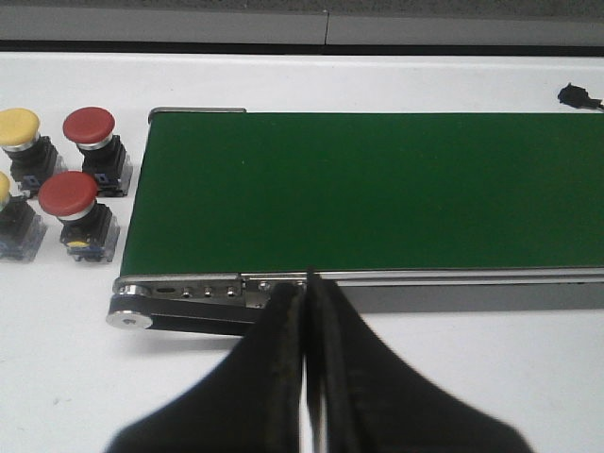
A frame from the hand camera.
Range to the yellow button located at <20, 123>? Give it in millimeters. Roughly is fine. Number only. 367
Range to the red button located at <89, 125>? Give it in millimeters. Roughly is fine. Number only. 368
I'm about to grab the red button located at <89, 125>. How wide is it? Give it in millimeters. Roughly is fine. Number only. 38
